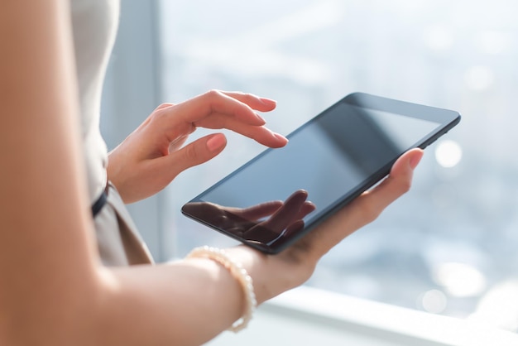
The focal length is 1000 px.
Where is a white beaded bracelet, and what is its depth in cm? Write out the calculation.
Position in the image: (237, 276)
Edge pixels: (210, 247), (251, 319)
Size in pixels = sqrt((251 - 210)^2 + (319 - 247)^2) = 83 px
True size ≈ 5.2 cm
Depth = focal length * true size / size in pixels = 1000 * 5.2 / 83 = 62.7 cm
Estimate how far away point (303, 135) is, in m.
0.854
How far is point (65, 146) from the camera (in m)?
0.513
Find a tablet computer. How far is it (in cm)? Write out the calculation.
Position in the image: (316, 170)
Edge pixels: (209, 227), (450, 110)
Size in pixels = sqrt((450 - 209)^2 + (227 - 110)^2) = 268 px
True size ≈ 21.4 cm
Depth = focal length * true size / size in pixels = 1000 * 21.4 / 268 = 79.9 cm
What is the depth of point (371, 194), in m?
0.728
